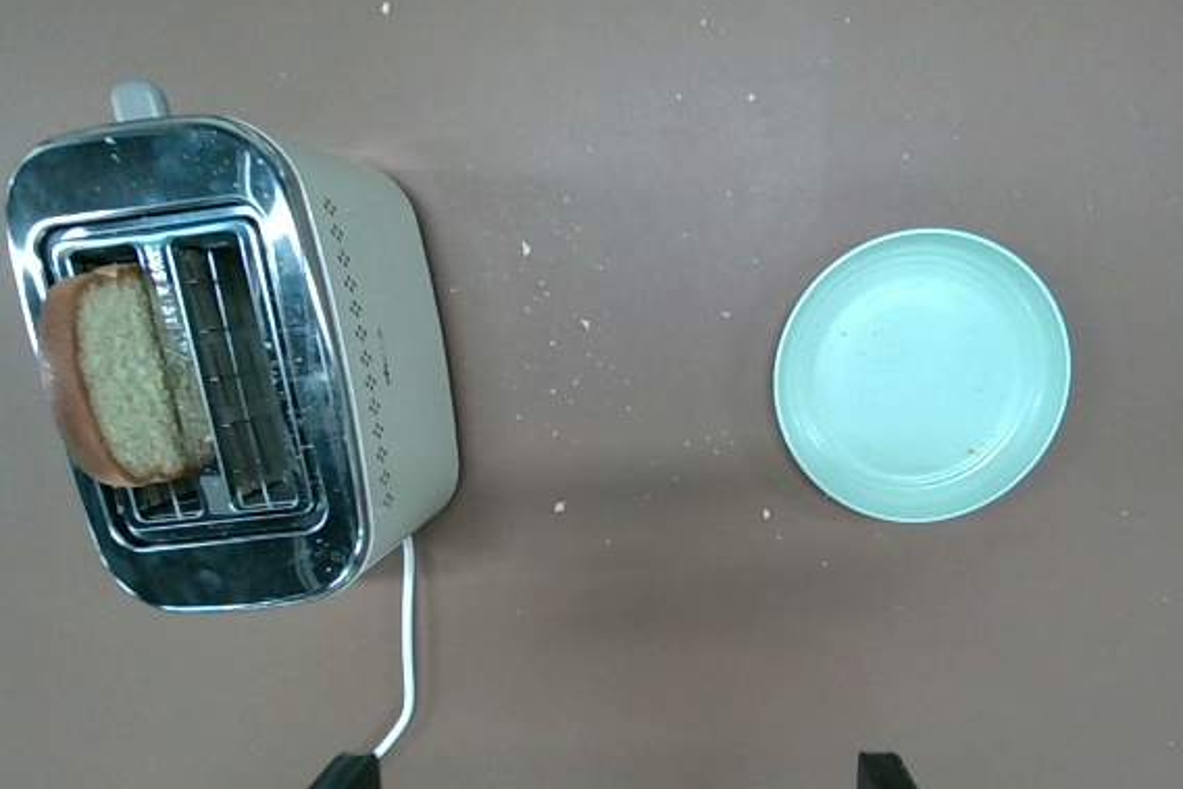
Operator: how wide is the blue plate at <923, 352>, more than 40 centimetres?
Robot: No.
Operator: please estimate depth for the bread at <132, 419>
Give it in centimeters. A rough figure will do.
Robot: 38 centimetres.
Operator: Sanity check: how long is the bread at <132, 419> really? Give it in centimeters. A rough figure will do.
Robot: 10 centimetres.
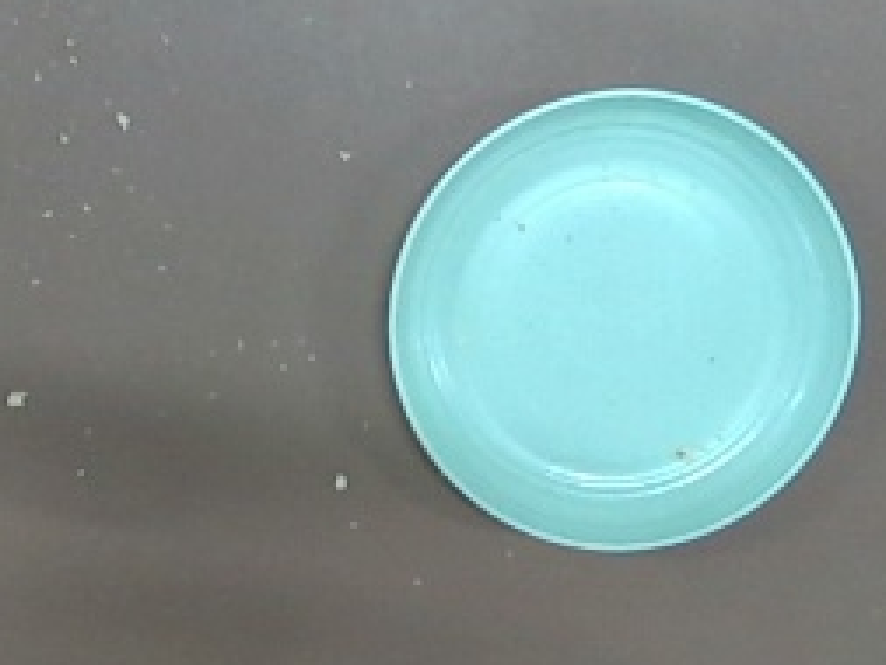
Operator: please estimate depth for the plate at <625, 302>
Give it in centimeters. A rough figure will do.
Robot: 59 centimetres.
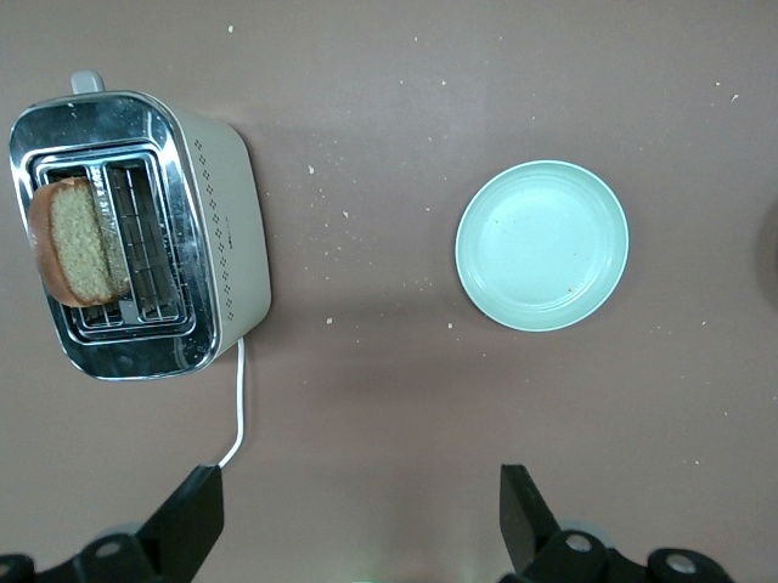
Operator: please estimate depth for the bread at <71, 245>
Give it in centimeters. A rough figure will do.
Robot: 37 centimetres.
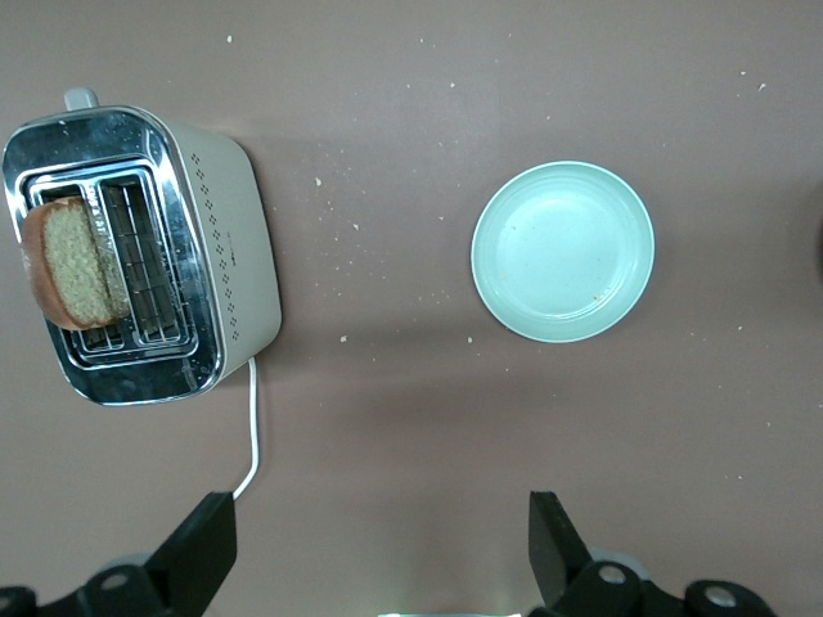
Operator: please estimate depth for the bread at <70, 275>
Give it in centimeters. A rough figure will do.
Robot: 38 centimetres.
